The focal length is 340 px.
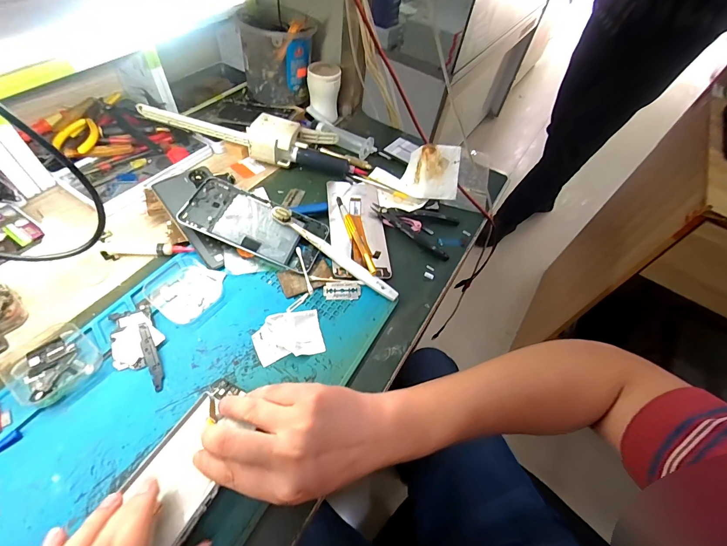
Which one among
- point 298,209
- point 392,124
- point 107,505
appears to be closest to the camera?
point 107,505

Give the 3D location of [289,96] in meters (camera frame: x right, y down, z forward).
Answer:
(-0.128, -0.302, 0.585)

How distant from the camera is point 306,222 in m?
0.44

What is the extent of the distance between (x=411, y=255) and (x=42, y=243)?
43.6cm

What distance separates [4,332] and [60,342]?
0.07m

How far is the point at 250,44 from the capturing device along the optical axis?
528mm

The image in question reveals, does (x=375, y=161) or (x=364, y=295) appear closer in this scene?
(x=364, y=295)

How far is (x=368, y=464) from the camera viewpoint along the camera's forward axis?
10.12 inches

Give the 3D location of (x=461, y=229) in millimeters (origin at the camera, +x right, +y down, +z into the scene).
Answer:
(137, -61, 481)

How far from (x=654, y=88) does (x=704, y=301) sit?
1009mm

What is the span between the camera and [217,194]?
42.6 cm

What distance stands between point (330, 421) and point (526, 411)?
0.557 feet

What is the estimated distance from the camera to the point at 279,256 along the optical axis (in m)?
0.41

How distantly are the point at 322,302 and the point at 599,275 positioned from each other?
1180 mm

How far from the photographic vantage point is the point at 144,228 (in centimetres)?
42.6

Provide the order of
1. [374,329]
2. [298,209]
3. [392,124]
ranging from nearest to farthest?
[374,329] → [298,209] → [392,124]

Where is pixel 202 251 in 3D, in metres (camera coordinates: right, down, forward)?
(-0.190, -0.025, 0.402)

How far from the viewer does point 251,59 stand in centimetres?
54.4

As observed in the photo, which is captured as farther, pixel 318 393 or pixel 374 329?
pixel 374 329

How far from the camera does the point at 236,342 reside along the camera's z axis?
34.9cm

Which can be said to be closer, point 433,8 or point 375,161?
point 375,161

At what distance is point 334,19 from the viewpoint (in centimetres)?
55.8

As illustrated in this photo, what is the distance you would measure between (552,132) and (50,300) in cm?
172.6
